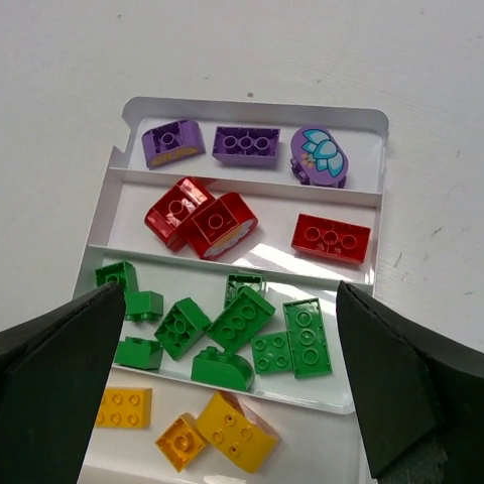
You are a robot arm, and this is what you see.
In camera-relative terms, what left/right, up/down and forward/back movement carries the yellow lego at pixel <244, 441> to the position of the orange lego at pixel <182, 443>?
1: 0.054m to the left / 0.017m down / 0.030m forward
2: 0.054m to the right / 0.017m down / 0.030m forward
1: 0.054m to the left / 0.017m down / 0.030m forward
Is the yellow lego at pixel <244, 441> less wide than 0.02m?
1: No
2: Yes
1: No
Does the orange lego at pixel <182, 443> measure less than 0.02m in width?
1: Yes
2: No
2: No
